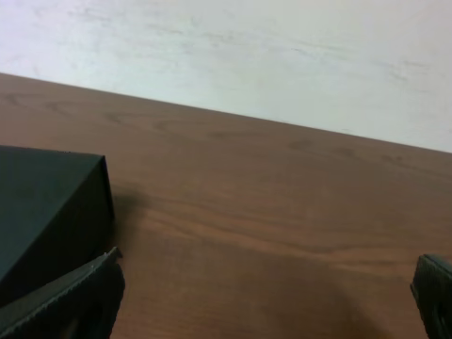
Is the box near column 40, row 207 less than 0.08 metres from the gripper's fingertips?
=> no
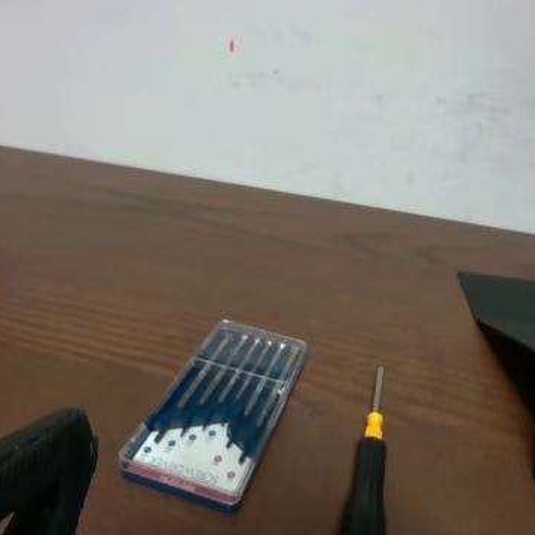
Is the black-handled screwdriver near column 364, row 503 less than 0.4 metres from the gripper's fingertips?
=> yes
